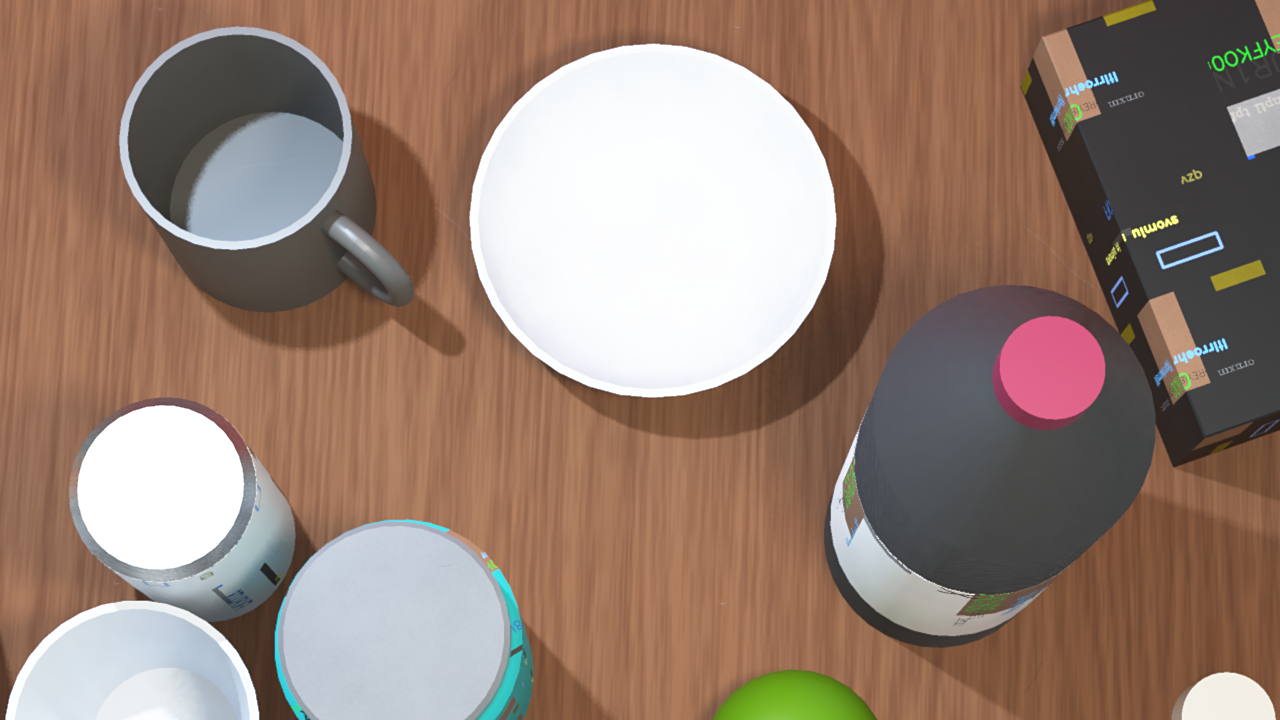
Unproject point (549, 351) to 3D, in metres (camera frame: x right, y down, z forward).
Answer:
(-0.035, -0.003, 1.059)

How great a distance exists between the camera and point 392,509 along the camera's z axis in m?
1.080

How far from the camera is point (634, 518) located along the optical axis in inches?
42.50

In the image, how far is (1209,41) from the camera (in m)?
1.057

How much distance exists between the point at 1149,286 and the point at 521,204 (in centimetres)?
24.9

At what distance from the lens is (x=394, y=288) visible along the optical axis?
1030mm

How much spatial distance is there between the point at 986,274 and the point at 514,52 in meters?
0.213

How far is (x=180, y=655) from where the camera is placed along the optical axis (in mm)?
1045

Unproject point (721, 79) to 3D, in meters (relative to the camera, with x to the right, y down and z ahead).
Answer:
(0.032, -0.111, 1.084)

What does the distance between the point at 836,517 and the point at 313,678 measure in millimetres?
206

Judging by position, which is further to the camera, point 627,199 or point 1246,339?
point 627,199

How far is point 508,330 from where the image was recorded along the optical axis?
1096 mm

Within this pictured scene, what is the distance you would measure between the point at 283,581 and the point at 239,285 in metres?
0.118

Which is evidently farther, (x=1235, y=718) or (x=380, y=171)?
(x=380, y=171)

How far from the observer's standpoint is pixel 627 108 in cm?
109.9

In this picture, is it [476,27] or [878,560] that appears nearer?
[878,560]

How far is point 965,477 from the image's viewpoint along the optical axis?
820 mm
